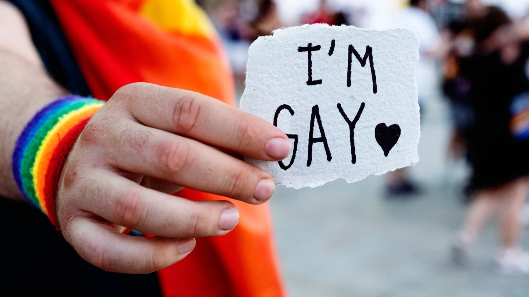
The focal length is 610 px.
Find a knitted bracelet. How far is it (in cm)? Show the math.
Position in the image: (50, 149)
Opposite edges: (27, 200), (73, 95)
Size in pixels = sqrt((73 - 27)^2 + (200 - 95)^2) = 115 px
Physical size ≈ 6.6 cm
Distance = focal length * physical size / size in pixels = 610 * 6.6 / 115 = 35.0 cm
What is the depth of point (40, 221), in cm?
40.8
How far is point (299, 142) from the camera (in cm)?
34.1
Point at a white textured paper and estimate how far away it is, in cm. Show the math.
Position in the image: (294, 92)
Opposite edges: (247, 71), (418, 127)
Size in pixels = sqrt((418 - 247)^2 + (127 - 71)^2) = 180 px
Physical size ≈ 10.1 cm
Distance = focal length * physical size / size in pixels = 610 * 10.1 / 180 = 34.2 cm
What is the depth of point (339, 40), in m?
0.336
